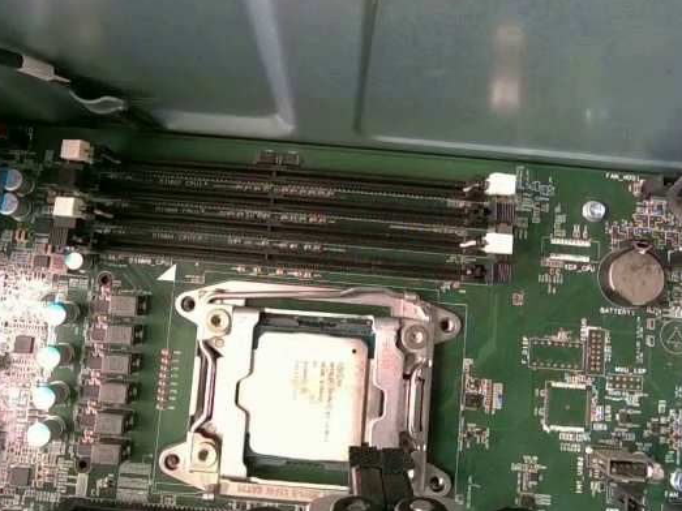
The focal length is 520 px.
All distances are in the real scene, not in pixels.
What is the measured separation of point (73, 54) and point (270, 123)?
6.6cm

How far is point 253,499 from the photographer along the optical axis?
18.2 cm

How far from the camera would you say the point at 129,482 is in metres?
0.182

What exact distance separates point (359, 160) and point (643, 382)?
0.132 meters

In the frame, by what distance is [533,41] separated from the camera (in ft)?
0.369

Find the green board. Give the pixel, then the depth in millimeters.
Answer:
(549, 363), 187 millimeters

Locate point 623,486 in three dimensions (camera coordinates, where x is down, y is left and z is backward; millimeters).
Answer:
(80, -98, -177)

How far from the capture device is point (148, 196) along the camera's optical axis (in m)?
0.189

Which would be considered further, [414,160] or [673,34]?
[414,160]

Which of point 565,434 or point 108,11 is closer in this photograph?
point 108,11

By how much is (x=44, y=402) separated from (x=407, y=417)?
125 mm

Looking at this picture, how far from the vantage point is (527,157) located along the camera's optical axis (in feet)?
0.622

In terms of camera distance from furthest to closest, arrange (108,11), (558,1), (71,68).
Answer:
(71,68)
(108,11)
(558,1)

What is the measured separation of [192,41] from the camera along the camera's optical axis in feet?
0.437

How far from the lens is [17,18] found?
0.128m

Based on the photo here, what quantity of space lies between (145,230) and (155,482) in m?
0.091

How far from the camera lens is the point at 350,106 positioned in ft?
0.522

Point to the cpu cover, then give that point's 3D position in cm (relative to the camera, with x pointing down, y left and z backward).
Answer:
(408,376), at (4.2, -2.4, -18.2)

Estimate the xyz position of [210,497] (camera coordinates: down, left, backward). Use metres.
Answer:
(0.083, 0.045, -0.177)
